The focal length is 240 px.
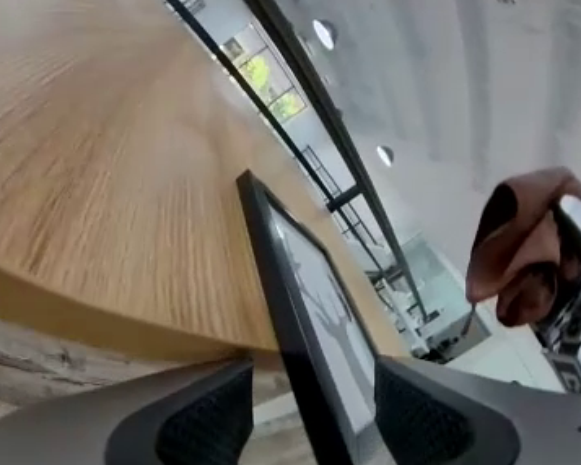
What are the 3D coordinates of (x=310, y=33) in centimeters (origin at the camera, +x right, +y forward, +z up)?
(42.2, 585.4, 561.0)

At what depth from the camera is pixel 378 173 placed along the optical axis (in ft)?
23.87

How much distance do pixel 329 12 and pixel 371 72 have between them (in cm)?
183.4

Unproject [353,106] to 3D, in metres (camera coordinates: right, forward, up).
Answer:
(1.969, 7.274, 4.087)

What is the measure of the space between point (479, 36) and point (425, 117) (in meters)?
2.43

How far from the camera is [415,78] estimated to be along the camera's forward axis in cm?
414.2

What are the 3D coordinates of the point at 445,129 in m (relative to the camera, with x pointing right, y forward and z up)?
(3.184, 4.361, 2.211)

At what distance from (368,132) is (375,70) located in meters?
2.43

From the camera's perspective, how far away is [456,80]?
3.27m

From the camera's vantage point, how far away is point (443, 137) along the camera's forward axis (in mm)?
4573

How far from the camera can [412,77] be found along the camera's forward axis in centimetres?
417.5

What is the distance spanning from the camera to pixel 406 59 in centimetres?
397.9

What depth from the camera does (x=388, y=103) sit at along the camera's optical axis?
5.58 m

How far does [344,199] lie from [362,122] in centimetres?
734.6

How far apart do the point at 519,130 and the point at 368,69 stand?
3900mm

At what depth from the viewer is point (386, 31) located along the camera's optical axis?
3.87 m

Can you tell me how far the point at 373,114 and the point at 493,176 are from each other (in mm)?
3933

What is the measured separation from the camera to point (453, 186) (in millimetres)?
5196
